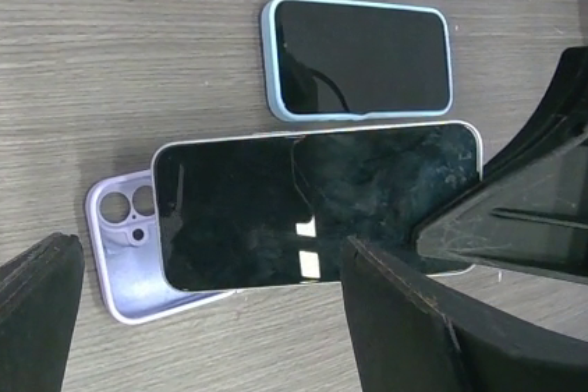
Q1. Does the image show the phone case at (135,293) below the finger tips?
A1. Yes

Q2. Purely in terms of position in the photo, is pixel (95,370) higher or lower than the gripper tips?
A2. Lower

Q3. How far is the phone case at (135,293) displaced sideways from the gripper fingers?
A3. Left by 41 millimetres

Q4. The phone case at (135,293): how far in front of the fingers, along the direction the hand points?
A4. Approximately 57 millimetres

